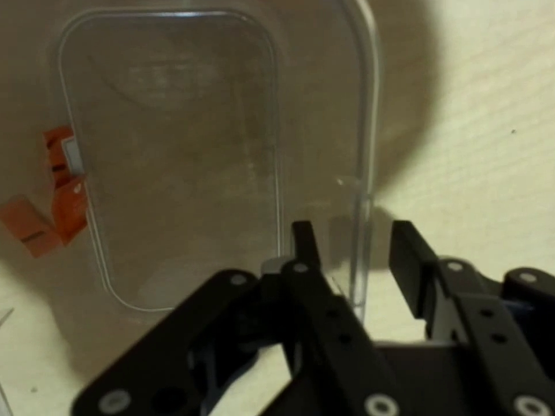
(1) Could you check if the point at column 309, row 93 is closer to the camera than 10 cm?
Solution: No.
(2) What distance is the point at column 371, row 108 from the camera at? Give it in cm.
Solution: 19.8 cm.
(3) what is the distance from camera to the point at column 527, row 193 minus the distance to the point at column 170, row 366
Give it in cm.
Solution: 14.6 cm.
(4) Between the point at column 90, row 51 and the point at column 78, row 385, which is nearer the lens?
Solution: The point at column 90, row 51.
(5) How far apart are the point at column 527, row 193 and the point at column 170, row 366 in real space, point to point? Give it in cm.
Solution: 22.1 cm.
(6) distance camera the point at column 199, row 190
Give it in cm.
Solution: 20.9 cm.
